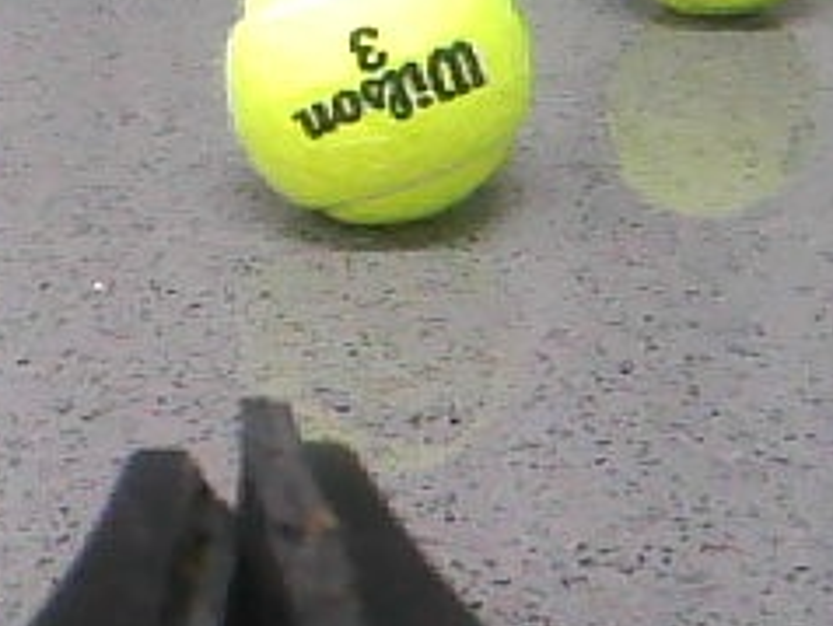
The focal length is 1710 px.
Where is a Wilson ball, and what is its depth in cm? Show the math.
Position in the image: (379, 68)
Edges: (225, 73), (533, 73)
Size in pixels = 533 − 225 = 308 px
Physical size ≈ 7.0 cm
Distance from the camera = focal length × physical size ÷ size in pixels = 1710 × 7.0 ÷ 308 = 38.9 cm
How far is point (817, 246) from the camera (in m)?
0.38
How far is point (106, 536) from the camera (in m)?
0.11
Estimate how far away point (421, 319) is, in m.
0.36
